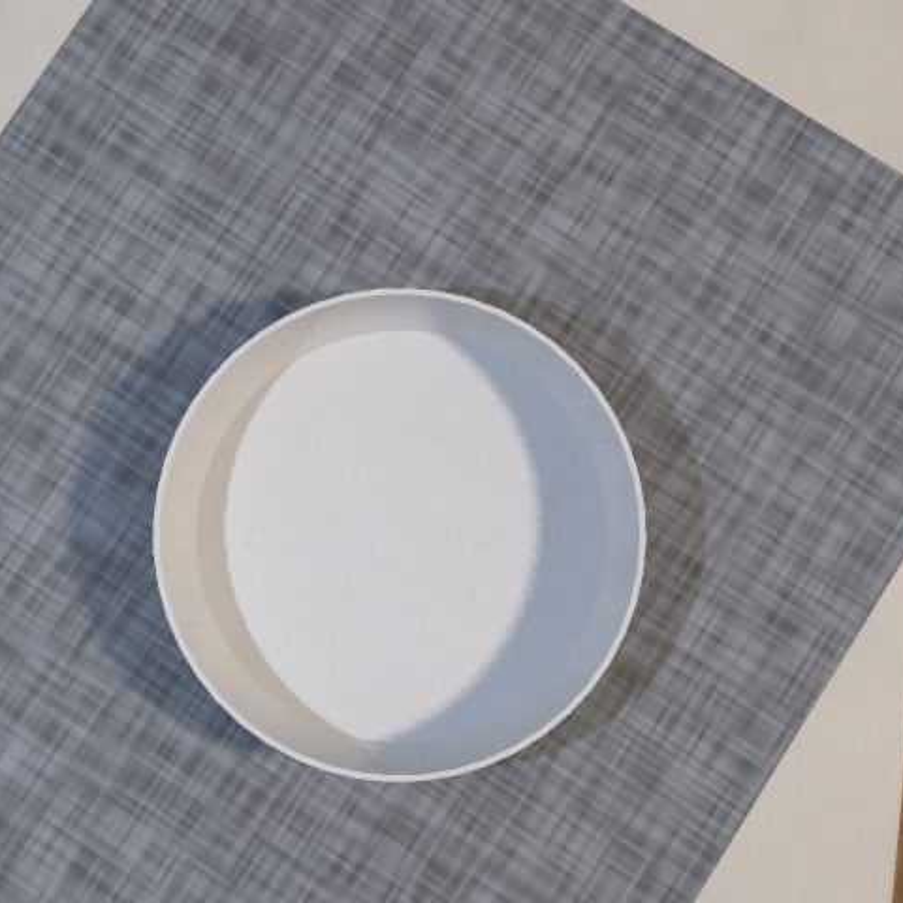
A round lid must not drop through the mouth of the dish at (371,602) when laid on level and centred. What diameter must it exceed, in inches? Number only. 5.4
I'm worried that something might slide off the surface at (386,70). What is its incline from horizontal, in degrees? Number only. 0
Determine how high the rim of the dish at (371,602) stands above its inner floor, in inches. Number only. 1.1
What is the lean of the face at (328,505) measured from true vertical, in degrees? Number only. 90
